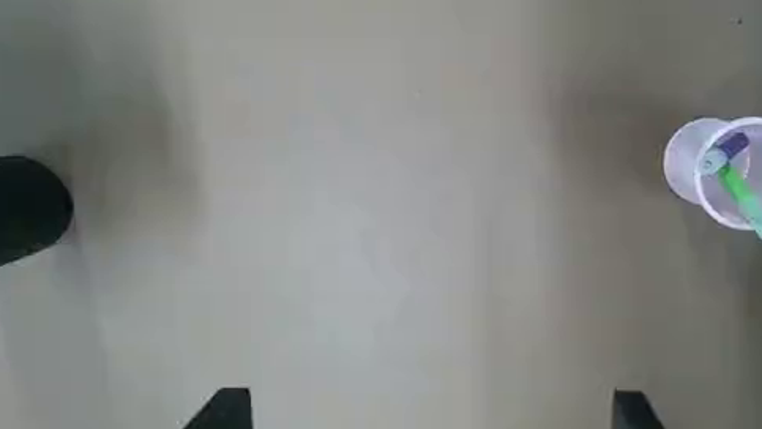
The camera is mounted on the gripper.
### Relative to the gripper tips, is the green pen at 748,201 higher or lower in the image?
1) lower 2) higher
2

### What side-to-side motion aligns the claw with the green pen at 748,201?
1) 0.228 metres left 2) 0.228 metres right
2

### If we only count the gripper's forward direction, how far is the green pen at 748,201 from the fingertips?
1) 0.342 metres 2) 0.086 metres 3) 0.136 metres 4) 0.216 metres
1

